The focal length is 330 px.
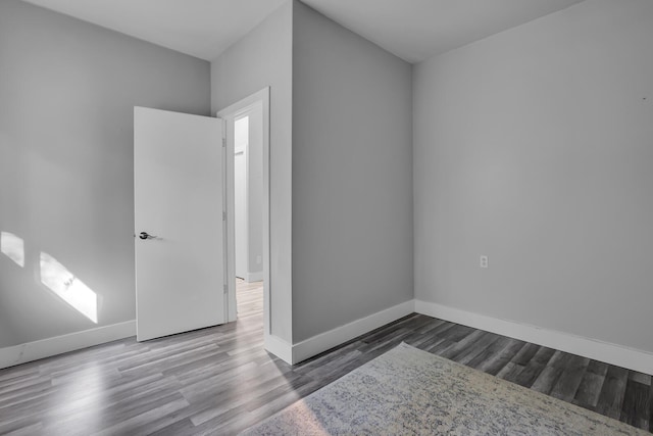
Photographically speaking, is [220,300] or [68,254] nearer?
[68,254]

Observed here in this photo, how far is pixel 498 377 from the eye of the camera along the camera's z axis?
2.33 meters

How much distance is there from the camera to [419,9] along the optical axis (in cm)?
270

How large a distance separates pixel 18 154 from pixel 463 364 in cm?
385

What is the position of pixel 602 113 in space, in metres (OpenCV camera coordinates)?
(2.16, -0.81, 2.56)

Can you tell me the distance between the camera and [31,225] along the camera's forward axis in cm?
264

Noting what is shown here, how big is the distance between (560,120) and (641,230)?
40.5 inches

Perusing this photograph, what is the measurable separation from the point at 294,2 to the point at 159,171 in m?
1.87

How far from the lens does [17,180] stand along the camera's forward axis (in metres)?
2.58

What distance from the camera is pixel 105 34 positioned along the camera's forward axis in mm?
2959

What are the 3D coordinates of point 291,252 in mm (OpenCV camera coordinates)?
(-277, 273, 2576)

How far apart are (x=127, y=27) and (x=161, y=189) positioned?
1.47m

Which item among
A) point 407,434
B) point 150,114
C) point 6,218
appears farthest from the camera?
point 150,114

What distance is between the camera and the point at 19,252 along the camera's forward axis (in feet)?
8.52

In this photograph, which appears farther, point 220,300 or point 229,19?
point 220,300

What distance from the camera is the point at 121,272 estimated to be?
10.1 ft

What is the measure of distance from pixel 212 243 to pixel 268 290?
97 cm

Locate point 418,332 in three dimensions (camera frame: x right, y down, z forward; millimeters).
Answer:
(898, 1111, 3186)

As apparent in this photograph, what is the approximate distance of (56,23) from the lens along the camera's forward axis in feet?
8.97

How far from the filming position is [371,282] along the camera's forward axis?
329cm

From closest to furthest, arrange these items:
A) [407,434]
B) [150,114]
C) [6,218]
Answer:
[407,434], [6,218], [150,114]

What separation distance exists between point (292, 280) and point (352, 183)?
3.55 ft
